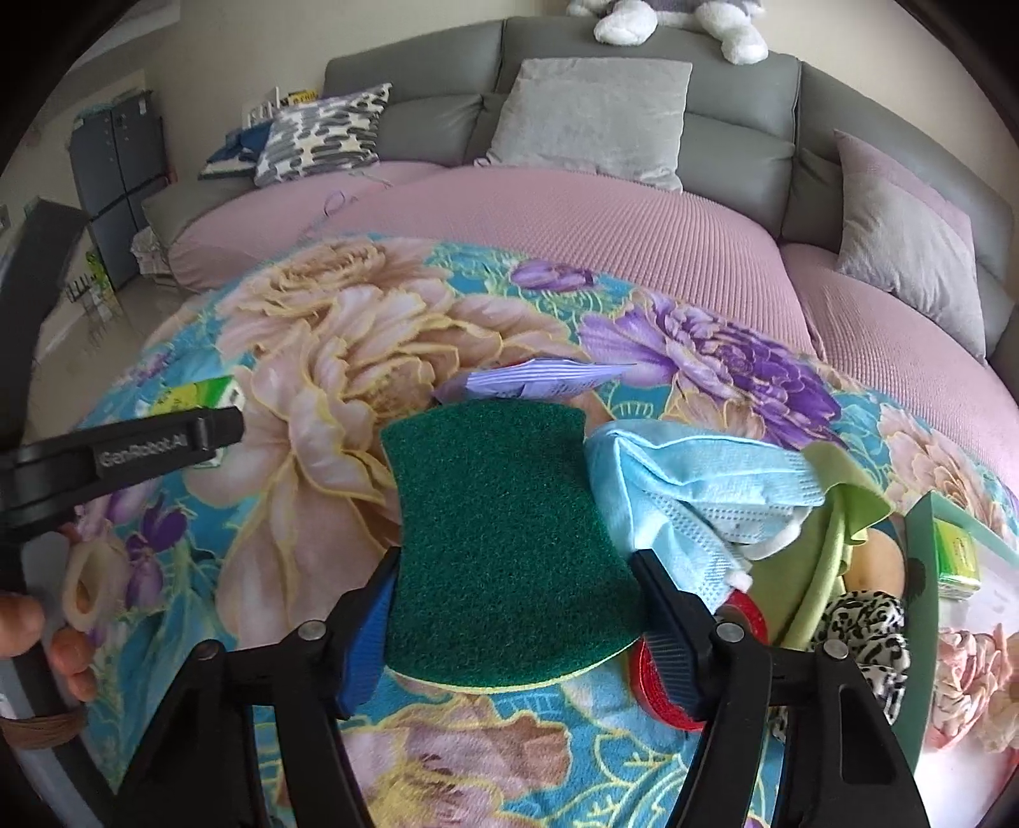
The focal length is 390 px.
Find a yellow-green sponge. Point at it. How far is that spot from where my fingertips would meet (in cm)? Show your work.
Where the fingertips would meet: pixel (519, 557), depth: about 12.9 cm
Yellow-green sponge: pixel (514, 588), depth: about 9.8 cm
Forward = object depth - fingertip depth = 9.8 - 12.9 = -3.1 cm
Right of the fingertips: about -0.1 cm
Down from the fingertips: about 0.0 cm
Straight-line distance = sqrt(forward^2 + right^2 + down^2) = sqrt((-3.1)^2 + (-0.1)^2 + 0.0^2) = 3.1 cm
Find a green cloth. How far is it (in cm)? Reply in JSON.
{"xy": [797, 582], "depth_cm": 11.8}
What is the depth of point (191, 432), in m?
0.096
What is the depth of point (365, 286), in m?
0.292
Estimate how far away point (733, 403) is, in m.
0.216
